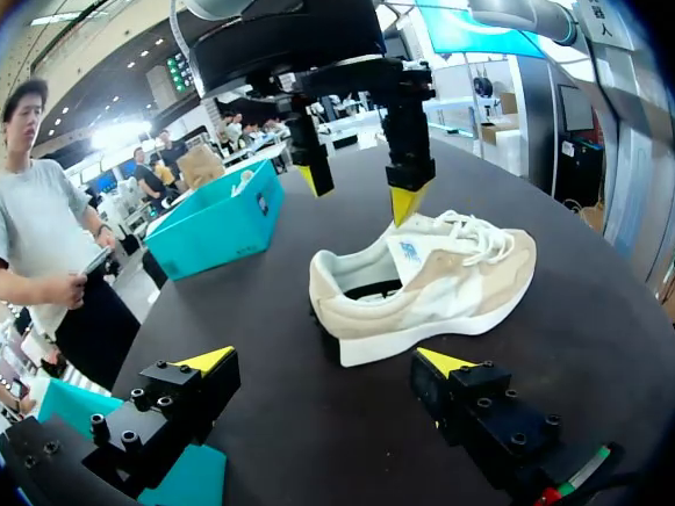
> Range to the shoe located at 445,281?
Around 203 millimetres.
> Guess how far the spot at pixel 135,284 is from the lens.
2728 millimetres from the camera.
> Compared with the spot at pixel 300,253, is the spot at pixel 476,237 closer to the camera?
yes
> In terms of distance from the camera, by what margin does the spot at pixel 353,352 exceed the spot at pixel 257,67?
Looks like 157 millimetres.
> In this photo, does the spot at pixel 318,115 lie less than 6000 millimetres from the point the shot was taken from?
yes
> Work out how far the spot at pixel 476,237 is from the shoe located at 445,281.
They're about 69 millimetres apart.
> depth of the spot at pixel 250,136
Somewhere near 3877 millimetres.
